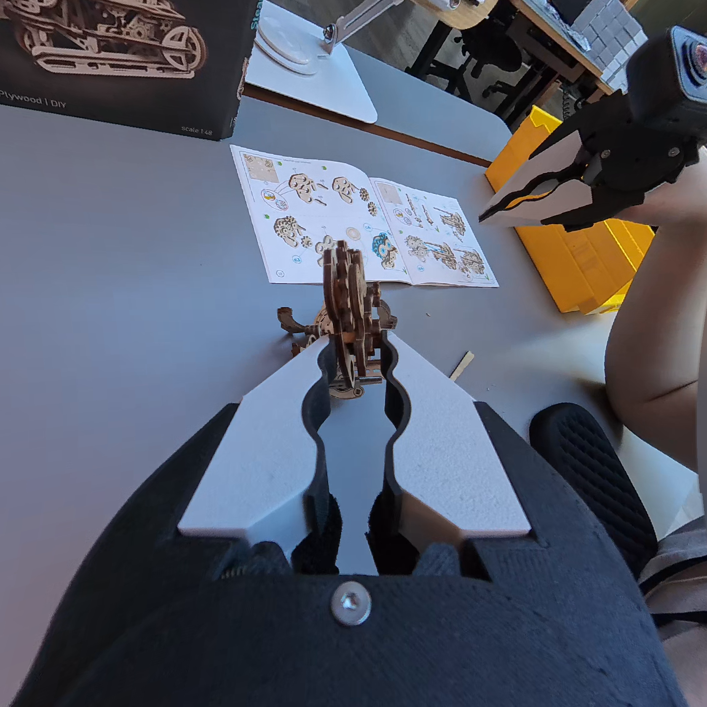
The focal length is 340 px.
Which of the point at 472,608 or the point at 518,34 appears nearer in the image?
the point at 472,608

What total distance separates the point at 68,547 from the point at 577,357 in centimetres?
54.8

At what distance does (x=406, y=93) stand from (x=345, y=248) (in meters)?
0.546

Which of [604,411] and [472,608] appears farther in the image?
[604,411]

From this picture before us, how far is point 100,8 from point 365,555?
0.354 m

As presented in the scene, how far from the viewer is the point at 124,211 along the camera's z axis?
233 millimetres

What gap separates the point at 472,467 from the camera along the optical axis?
0.243 ft

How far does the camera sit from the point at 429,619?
0.047m

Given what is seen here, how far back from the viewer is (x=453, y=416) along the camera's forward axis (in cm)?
8.8

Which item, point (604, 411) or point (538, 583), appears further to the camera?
point (604, 411)

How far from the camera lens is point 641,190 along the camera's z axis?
0.264 metres

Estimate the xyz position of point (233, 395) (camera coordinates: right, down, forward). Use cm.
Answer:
(-7.5, 2.7, 21.6)

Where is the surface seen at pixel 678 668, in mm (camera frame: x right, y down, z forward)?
(226, 218, 221)

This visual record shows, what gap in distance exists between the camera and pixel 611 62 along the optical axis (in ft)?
7.674

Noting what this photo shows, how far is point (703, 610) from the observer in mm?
235

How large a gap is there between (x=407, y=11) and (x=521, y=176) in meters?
4.271

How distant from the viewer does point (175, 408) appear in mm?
196

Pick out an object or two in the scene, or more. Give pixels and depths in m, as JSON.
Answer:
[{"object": "thin wooden stick", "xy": [462, 364], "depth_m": 0.333}, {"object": "yellow bin", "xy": [578, 260], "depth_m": 0.462}, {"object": "booklet", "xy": [351, 216], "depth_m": 0.338}, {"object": "dark wooden gear assembly", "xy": [348, 299], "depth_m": 0.134}, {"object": "grey table", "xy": [110, 312], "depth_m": 0.202}, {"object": "dark kit box", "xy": [88, 41], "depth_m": 0.211}]
